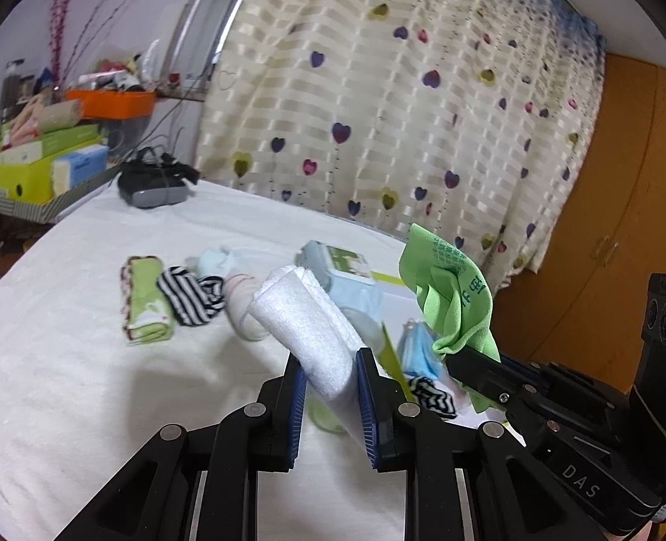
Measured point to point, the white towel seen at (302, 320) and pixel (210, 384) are 0.173 metres apart.
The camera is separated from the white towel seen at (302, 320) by 0.108 metres.
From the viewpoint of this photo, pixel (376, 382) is 0.091 metres away.
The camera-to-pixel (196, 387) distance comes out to 0.212 metres.
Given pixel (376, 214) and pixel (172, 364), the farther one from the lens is pixel (376, 214).
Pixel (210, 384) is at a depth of 0.222 metres.
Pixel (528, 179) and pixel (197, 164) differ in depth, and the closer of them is pixel (197, 164).
